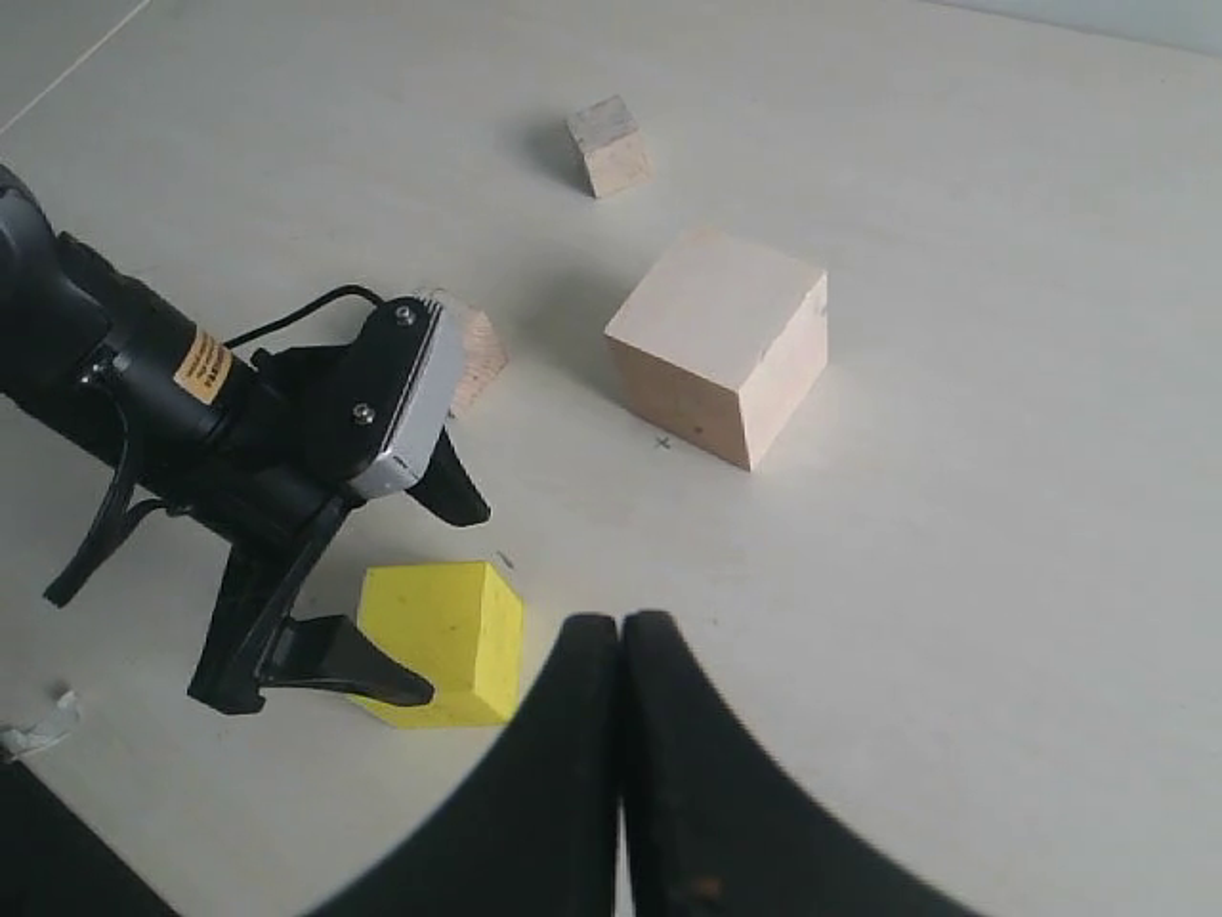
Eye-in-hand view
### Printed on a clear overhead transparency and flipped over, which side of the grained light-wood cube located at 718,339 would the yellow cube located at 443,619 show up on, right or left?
Right.

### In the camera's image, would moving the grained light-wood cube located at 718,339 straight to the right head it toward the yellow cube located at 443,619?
No.

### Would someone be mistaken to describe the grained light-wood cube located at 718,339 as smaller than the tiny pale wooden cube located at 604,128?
Yes.

